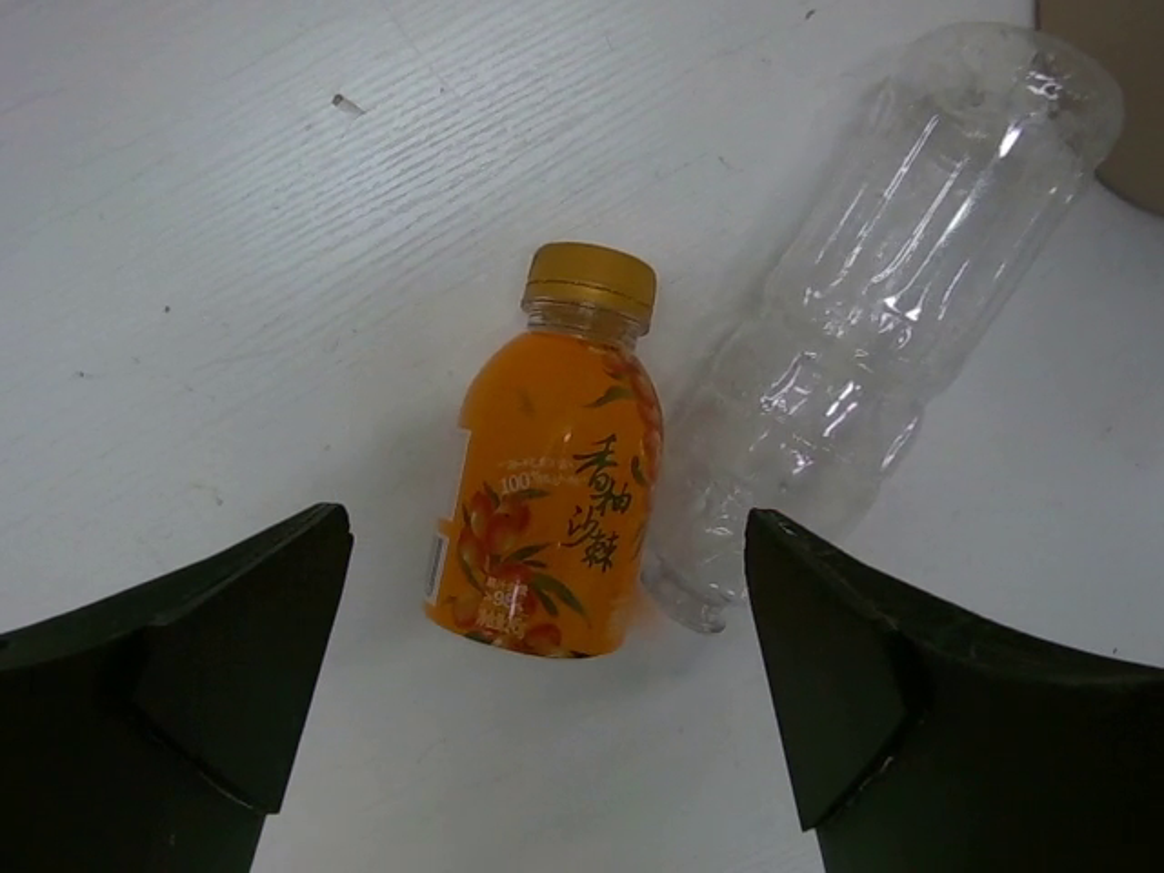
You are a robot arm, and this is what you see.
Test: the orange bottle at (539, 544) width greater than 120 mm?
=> No
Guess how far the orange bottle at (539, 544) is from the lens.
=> 187 mm
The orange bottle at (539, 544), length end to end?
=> 114 mm
